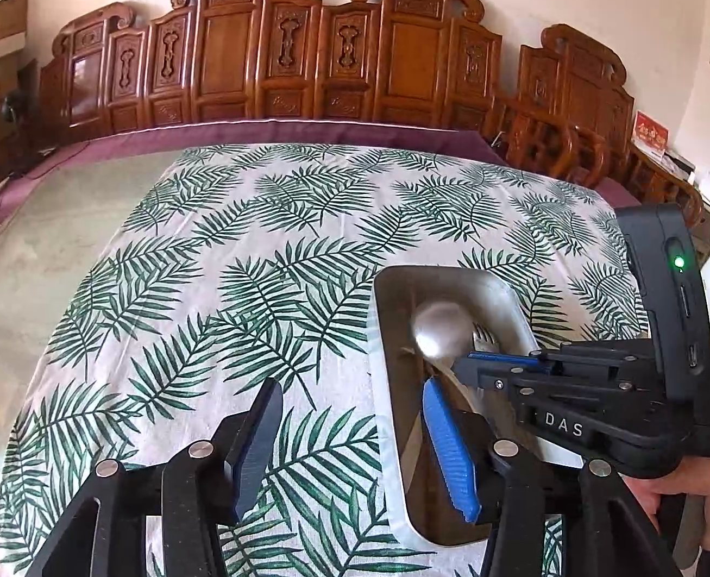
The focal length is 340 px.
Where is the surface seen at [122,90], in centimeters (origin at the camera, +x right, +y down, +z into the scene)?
(-97.8, -85.1, 97.0)

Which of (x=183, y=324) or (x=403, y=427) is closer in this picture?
(x=403, y=427)

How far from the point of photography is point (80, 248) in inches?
13.36

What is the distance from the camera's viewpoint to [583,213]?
0.553 metres

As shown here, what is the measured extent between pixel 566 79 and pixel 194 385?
5.417ft

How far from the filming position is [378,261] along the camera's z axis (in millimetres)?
361

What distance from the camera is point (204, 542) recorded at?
0.047 m

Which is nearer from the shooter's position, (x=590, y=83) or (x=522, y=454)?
(x=522, y=454)

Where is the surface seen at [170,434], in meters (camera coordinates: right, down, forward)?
(-0.135, 0.105, 0.199)

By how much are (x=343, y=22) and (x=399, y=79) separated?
311 millimetres

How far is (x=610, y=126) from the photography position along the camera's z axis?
111.1cm

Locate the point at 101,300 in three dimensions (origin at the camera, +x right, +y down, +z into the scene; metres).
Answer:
(-0.271, 0.010, 0.281)

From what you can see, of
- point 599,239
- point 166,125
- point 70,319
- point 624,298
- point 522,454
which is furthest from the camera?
point 166,125

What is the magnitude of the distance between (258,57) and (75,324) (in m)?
1.169

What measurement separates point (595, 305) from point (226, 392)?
0.430 metres

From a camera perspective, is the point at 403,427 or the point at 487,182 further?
the point at 487,182

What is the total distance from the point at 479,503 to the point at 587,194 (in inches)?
32.98

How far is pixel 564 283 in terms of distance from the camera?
0.372 metres

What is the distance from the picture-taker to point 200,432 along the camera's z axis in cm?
20.6

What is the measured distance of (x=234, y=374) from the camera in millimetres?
245

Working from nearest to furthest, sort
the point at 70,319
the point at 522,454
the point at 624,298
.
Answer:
the point at 522,454 < the point at 70,319 < the point at 624,298

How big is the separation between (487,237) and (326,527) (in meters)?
0.391

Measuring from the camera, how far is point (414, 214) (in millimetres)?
442
